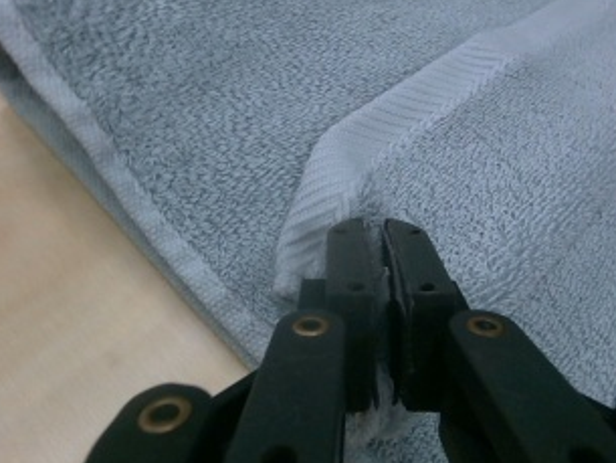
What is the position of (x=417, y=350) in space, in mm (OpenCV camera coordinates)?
(20, 22, 79)

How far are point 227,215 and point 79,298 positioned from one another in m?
0.051

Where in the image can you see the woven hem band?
[429,98]

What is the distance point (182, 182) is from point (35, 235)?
49mm

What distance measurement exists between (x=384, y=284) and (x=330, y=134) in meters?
0.082

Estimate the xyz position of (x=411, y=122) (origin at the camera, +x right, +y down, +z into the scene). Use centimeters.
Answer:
(4.2, -4.4, 17.3)

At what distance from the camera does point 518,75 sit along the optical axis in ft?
0.634

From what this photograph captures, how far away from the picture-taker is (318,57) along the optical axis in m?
0.186

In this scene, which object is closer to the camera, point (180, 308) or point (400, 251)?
point (400, 251)

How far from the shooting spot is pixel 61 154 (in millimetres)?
142

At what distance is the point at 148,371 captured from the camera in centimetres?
13.0

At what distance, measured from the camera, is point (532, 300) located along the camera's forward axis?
0.499 feet

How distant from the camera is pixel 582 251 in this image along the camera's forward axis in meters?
0.167

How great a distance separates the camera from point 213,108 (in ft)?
0.540

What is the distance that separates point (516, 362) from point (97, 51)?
0.516 feet

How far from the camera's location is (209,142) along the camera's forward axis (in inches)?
6.16

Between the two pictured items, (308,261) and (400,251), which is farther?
(308,261)
